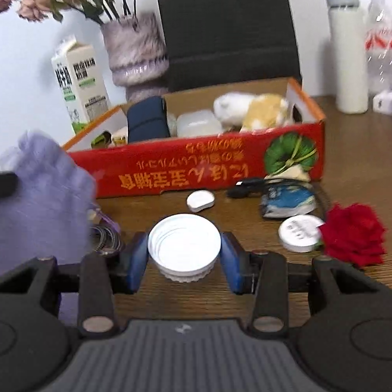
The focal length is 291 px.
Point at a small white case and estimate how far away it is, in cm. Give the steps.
Location: (201, 200)
Edge pixels: (187, 205), (213, 195)
Size in pixels = sqrt((213 - 187)**2 + (205 - 195)**2) = 28 px
Real size ~ 3.0 cm
Distance = focal length * real size / size in pixels = 291 * 3.0 / 28 = 31.2 cm
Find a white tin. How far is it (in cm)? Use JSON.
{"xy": [301, 232], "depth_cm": 22.2}
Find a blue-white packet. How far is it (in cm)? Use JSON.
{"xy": [286, 201], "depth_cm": 25.2}
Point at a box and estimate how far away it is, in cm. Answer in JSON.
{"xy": [222, 161], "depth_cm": 30.3}
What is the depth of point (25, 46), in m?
0.743
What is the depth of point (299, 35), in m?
0.538
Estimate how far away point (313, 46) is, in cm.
54.0
